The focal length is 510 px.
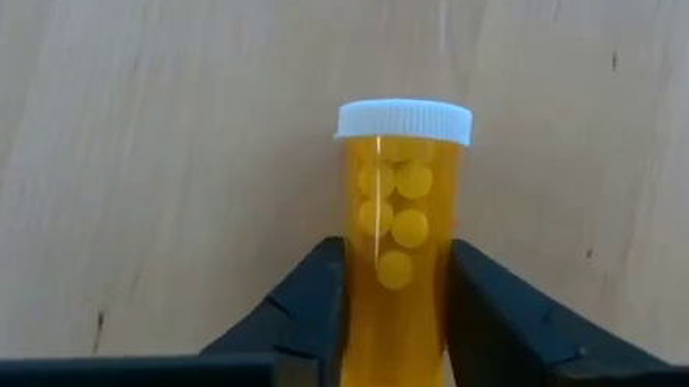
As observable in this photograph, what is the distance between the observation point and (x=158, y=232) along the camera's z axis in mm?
110

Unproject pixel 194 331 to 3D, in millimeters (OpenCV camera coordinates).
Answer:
(-32, 29, 110)

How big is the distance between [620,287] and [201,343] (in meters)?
0.098

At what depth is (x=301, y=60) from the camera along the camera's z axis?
11.4cm

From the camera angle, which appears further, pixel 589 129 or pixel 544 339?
pixel 589 129

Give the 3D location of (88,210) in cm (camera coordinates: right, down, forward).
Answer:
(-5.4, 0.4, 10.8)

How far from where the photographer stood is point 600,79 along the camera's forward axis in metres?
0.122

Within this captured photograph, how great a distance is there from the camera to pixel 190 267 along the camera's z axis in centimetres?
11.0

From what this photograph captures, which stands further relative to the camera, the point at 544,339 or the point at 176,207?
the point at 176,207

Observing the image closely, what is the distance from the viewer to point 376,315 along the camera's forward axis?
95 mm

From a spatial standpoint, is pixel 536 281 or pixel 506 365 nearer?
pixel 506 365

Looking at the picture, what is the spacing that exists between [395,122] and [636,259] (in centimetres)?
7.2

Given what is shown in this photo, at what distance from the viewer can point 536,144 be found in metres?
0.120

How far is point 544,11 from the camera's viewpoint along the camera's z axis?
12.1cm

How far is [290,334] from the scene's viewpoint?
0.066 meters

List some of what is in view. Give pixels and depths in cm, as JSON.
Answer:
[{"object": "amber bottle", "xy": [400, 284], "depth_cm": 9.5}, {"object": "white cap", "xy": [404, 122], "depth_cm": 9.6}]

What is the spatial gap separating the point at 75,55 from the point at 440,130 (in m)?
0.079

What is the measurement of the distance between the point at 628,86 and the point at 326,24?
7.6 cm
